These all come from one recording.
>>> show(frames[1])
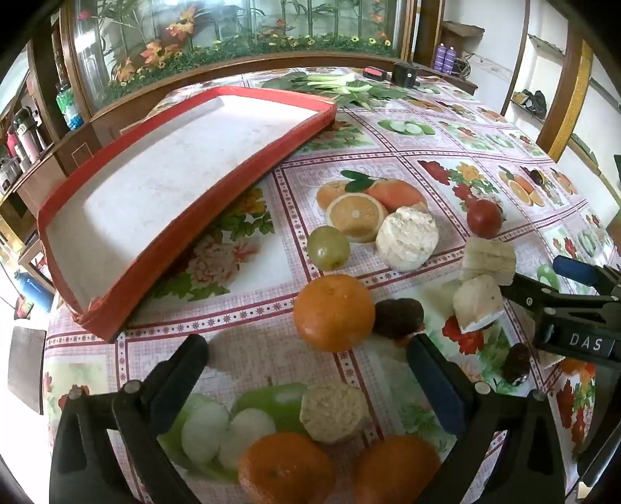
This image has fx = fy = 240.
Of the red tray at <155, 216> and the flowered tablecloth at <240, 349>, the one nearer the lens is the flowered tablecloth.
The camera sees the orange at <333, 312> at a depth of 9 cm.
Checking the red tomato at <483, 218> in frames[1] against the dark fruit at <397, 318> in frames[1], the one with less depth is the dark fruit.
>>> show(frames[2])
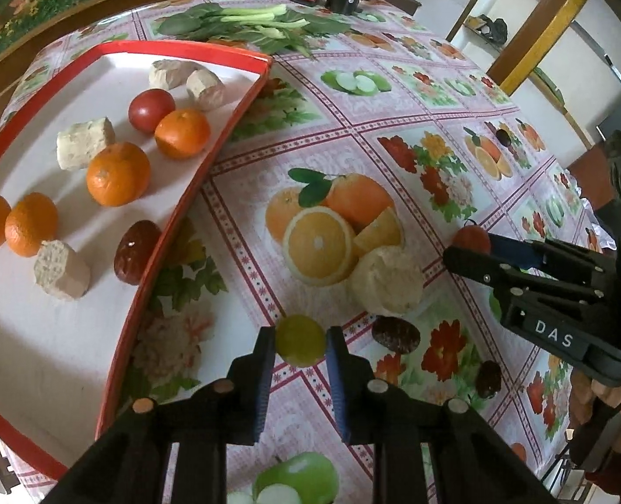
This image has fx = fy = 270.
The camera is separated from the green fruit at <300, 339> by 11 cm.
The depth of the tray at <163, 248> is 10 cm.
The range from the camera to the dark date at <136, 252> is 10 cm.
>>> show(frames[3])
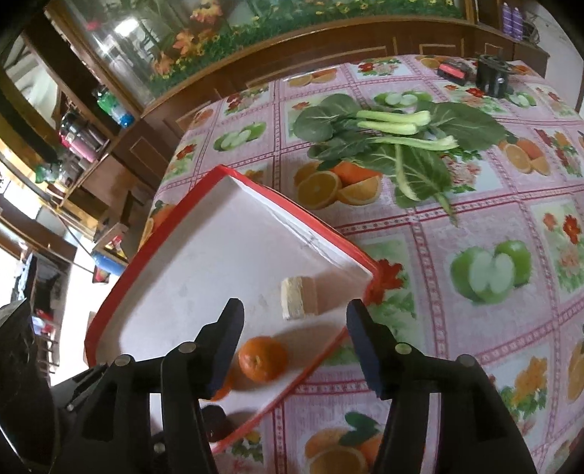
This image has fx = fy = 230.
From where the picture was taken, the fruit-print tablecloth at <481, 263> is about 13 cm away.
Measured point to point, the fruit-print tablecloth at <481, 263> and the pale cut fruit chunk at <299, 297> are 14 cm apart.
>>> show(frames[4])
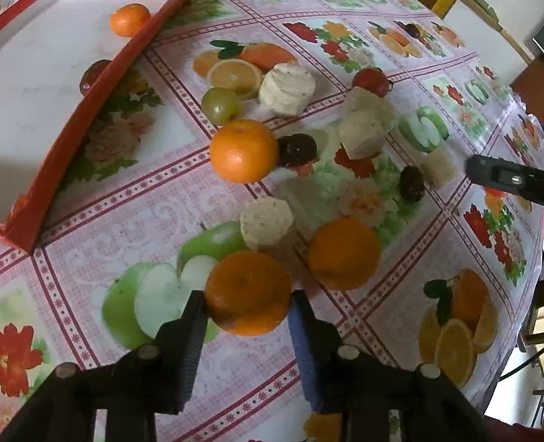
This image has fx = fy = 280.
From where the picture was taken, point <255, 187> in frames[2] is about 16 cm away.
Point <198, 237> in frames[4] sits 14 cm from the camera.
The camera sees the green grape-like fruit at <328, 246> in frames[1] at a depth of 12 cm.
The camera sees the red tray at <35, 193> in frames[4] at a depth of 9 cm.
